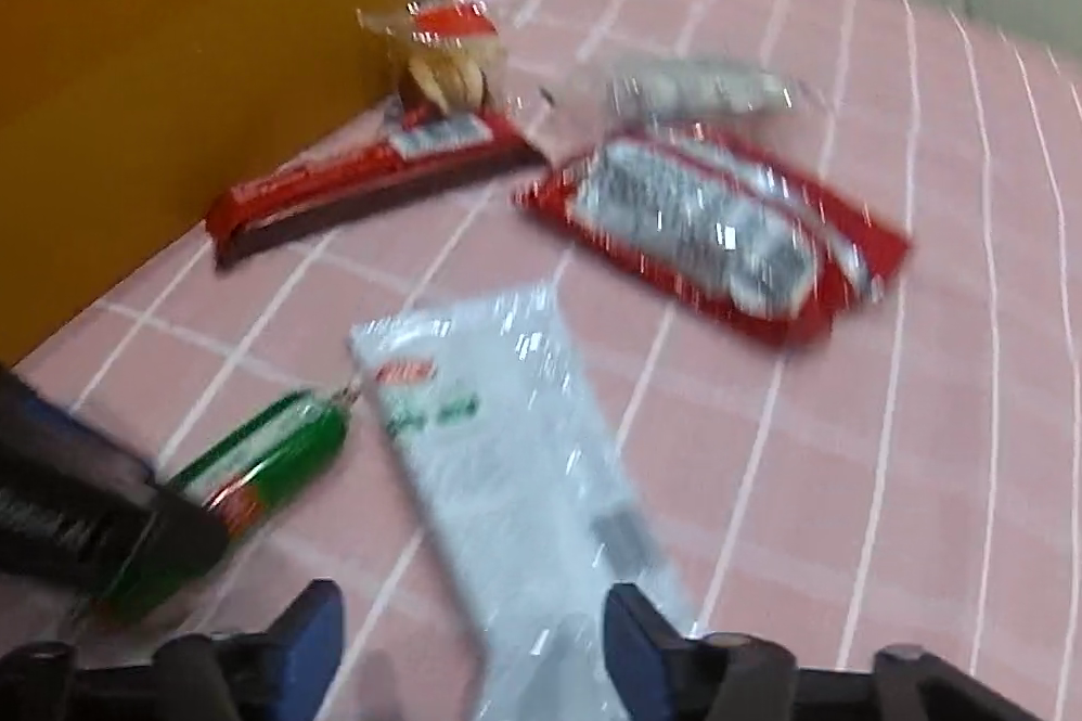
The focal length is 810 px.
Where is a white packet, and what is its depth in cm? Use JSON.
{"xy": [502, 442], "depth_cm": 22.2}
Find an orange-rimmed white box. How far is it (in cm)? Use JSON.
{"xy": [14, 85], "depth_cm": 18.9}
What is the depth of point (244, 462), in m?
0.204
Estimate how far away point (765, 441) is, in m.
0.229
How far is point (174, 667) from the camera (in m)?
0.085
